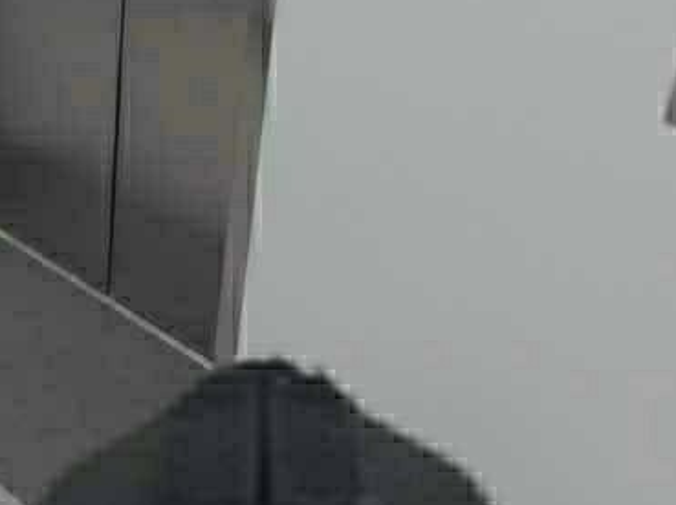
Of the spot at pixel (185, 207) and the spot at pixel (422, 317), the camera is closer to the spot at pixel (422, 317).
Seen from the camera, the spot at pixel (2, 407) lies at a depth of 6.9 feet.
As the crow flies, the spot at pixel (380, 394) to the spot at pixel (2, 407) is 2.5 feet.
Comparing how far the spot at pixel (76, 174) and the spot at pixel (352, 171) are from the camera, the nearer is the spot at pixel (352, 171).
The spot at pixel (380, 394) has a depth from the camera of 5.6 feet.
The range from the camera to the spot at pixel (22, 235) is 8.8 feet.
